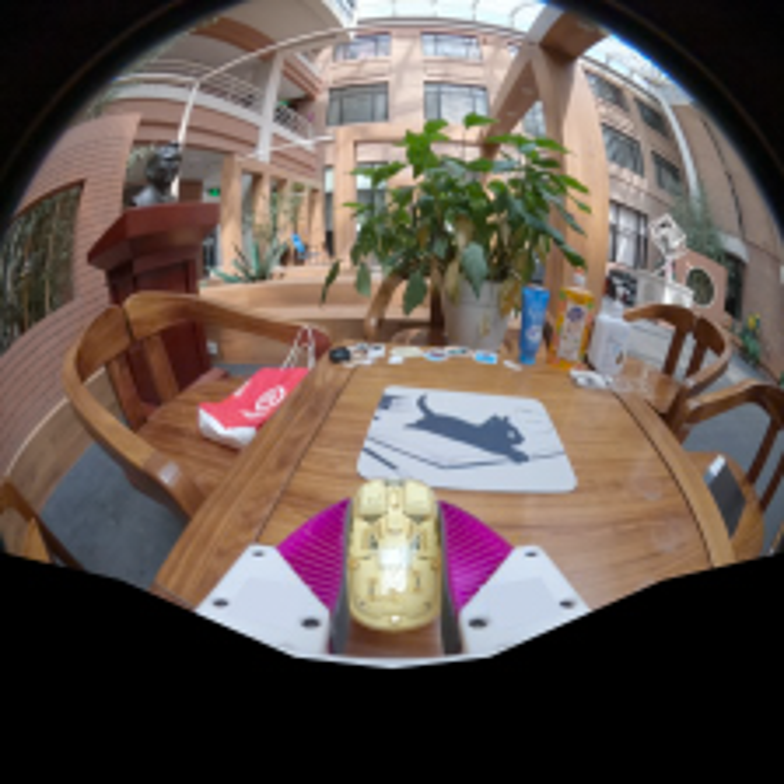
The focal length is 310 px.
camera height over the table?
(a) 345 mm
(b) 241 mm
b
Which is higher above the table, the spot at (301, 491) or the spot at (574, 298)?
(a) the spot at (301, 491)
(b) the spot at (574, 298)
b
